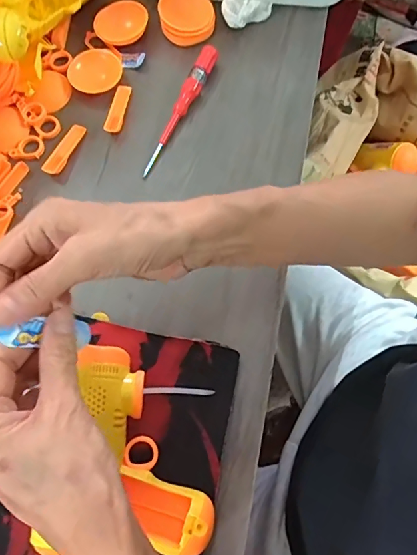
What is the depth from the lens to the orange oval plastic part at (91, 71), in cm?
45.7
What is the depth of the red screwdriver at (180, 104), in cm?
44.2
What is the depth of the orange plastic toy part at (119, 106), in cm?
45.2
